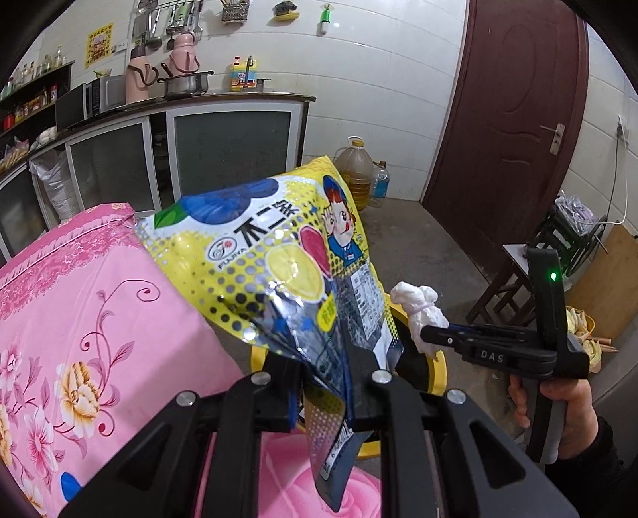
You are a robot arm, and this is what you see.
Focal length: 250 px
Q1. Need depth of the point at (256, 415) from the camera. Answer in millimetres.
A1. I'd say 63 millimetres.

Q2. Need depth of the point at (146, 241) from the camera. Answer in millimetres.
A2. I'd say 66 millimetres.

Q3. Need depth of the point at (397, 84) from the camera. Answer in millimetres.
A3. I'd say 1297 millimetres.

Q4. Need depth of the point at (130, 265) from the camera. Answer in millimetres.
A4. I'd say 309 millimetres.

